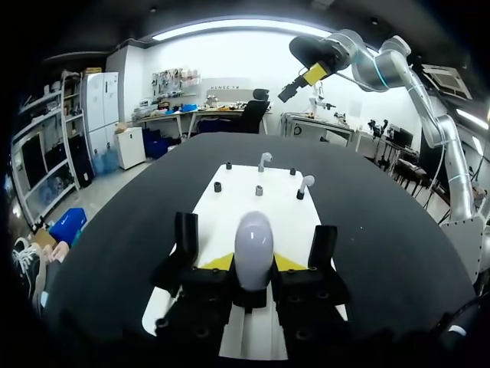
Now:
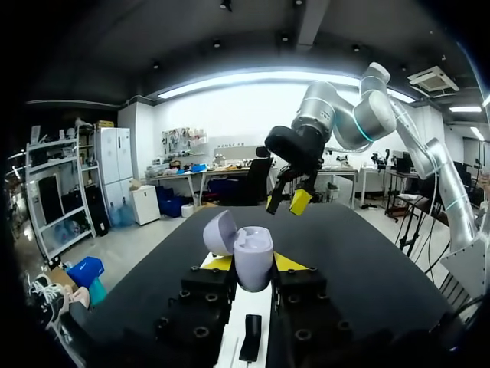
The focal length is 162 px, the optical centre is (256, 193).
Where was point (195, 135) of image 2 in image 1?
[188, 76]
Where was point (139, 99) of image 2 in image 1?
[131, 42]
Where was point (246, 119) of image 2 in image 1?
[245, 63]
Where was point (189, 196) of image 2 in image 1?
[177, 138]
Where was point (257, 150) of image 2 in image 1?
[255, 92]
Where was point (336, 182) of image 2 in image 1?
[329, 137]
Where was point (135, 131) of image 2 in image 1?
[123, 75]
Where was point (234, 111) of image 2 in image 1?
[233, 54]
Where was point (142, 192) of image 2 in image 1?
[128, 135]
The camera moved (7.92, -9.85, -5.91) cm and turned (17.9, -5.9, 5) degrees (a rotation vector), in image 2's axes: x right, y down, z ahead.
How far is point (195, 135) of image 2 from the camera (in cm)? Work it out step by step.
Same point in image 1: (188, 76)
Lens distortion: too large to triangulate
Depth ≈ 310.4 cm
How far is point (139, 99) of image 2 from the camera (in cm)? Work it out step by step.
Same point in image 1: (131, 42)
Lens distortion: too large to triangulate
Depth ≈ 251.7 cm
